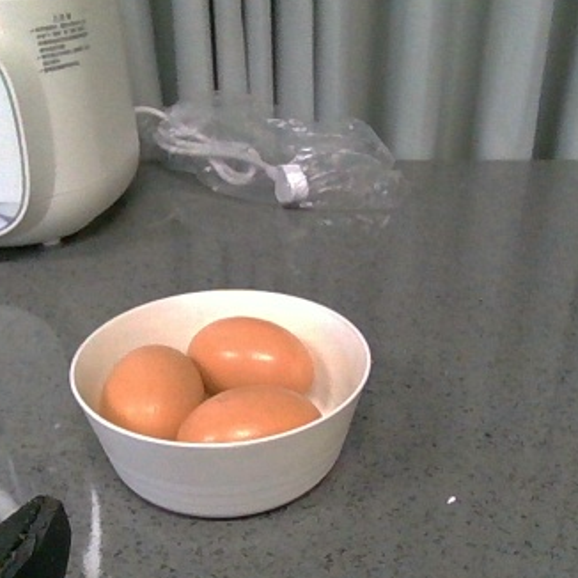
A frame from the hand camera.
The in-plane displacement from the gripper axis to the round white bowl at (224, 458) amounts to 29 millimetres left and 77 millimetres down.
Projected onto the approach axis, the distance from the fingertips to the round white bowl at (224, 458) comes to 111 millimetres.
